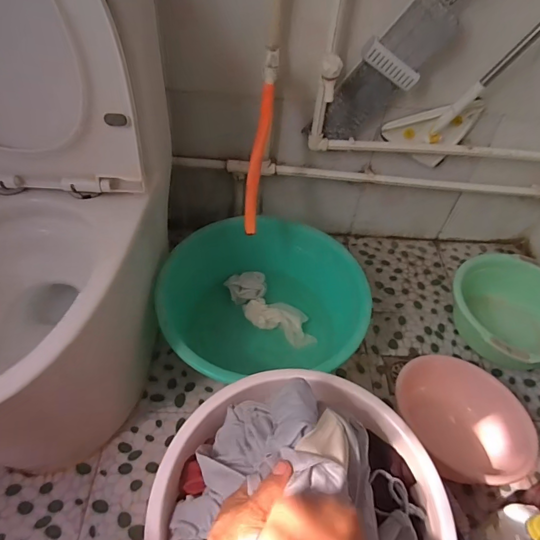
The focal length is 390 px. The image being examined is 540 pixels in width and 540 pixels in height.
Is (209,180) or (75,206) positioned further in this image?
(209,180)

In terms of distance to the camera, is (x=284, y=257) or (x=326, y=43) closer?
(x=326, y=43)

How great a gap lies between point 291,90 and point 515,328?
789 mm

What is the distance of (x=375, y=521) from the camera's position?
0.412m

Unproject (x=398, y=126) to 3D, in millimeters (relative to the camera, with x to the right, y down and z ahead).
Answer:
(303, -338, 927)

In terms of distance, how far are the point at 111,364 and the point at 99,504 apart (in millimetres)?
244

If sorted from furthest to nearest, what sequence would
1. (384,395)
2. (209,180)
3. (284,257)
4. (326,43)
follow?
(209,180) → (284,257) → (384,395) → (326,43)

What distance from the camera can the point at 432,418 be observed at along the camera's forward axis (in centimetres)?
81.9

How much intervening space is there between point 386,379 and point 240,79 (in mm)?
750

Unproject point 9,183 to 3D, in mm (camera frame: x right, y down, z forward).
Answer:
(-457, -151, 688)

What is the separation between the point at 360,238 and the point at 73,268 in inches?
31.22

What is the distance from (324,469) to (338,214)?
0.849m

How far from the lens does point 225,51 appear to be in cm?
81.8

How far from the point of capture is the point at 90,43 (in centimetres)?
56.4

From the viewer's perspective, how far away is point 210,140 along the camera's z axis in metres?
0.932

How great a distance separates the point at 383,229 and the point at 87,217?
818mm

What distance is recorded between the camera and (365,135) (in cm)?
94.3

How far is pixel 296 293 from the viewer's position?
100.5 centimetres

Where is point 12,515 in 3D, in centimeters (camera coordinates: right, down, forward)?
(-44.9, 42.8, 68.5)

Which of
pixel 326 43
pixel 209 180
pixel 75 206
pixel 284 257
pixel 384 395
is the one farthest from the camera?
pixel 209 180

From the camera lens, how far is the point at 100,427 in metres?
0.776

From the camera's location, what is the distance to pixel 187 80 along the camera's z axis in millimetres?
835

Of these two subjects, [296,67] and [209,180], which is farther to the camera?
[209,180]
